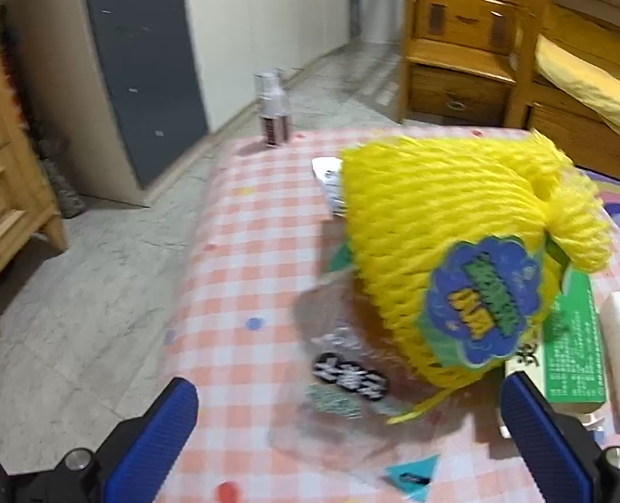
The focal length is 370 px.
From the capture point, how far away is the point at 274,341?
0.829 feet

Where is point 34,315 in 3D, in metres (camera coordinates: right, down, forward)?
(-0.794, 0.161, 0.845)

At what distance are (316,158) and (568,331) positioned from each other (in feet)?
1.055

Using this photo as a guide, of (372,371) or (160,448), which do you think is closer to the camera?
(160,448)

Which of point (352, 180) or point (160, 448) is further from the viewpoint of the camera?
point (352, 180)

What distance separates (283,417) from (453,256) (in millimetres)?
139

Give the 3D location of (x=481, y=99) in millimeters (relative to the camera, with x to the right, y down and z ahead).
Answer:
(666, -623, 1297)

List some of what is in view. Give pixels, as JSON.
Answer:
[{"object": "yellow mesh net bag", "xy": [447, 263]}, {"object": "crumpled clear plastic wrapper", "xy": [343, 401]}]

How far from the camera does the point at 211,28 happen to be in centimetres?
111.5

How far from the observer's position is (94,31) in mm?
717

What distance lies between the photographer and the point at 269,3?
135.5 cm

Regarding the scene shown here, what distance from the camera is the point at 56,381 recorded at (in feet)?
2.292

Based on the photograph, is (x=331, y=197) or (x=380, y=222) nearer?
(x=380, y=222)

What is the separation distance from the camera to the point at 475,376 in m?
0.173

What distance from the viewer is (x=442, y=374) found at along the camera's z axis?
17.3 centimetres

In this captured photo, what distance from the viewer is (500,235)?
0.514 feet

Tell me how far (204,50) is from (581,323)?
132.0cm

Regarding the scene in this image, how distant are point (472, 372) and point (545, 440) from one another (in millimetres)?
103
